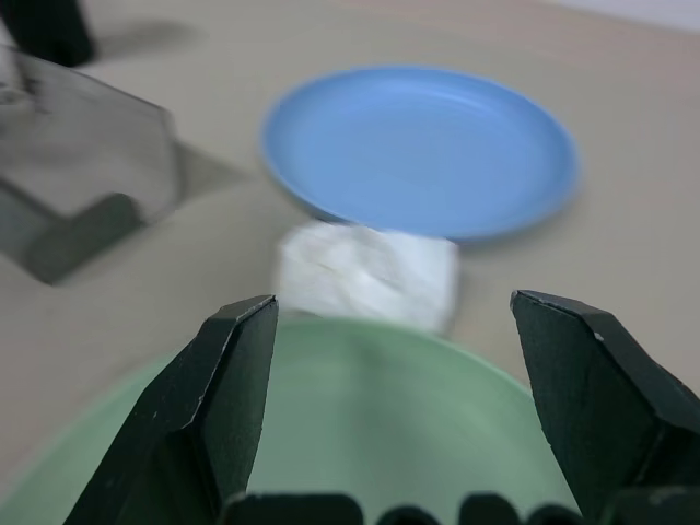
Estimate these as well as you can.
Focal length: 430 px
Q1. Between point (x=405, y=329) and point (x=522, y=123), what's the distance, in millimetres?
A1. Approx. 208 millimetres.

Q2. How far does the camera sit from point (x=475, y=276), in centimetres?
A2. Approx. 20.7 centimetres.

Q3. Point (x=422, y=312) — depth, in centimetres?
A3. Approx. 17.6 centimetres.

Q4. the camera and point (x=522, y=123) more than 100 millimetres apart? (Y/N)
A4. Y.

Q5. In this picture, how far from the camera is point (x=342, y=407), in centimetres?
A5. Approx. 15.9 centimetres.

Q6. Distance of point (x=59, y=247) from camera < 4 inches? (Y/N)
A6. N.

